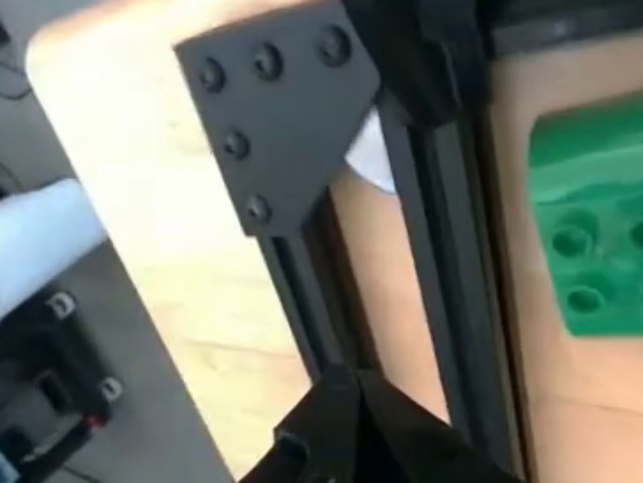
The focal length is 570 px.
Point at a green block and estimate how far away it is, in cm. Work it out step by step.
Location: (608, 147)
Edges: (606, 102), (628, 335)
Apparent size = sqrt((628 - 606)^2 + (335 - 102)^2) = 234 px
Real size ≈ 5.6 cm
Depth = focal length * real size / apparent size = 570 * 5.6 / 234 = 13.6 cm
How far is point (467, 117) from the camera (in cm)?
13.8
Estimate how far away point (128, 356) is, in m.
2.284
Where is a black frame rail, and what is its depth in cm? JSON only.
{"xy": [389, 45], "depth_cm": 12.5}
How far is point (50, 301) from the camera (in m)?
2.216
